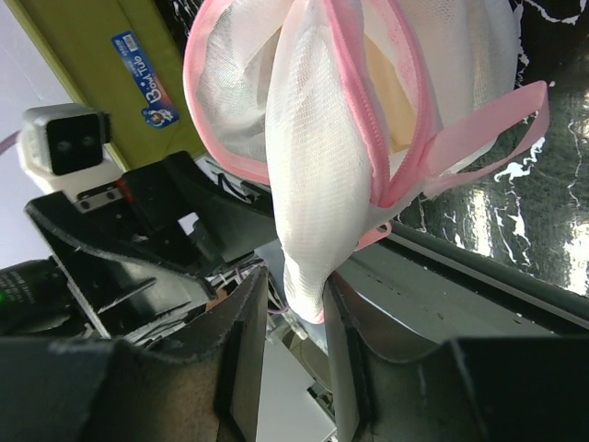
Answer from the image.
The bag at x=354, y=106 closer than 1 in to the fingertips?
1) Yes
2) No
2

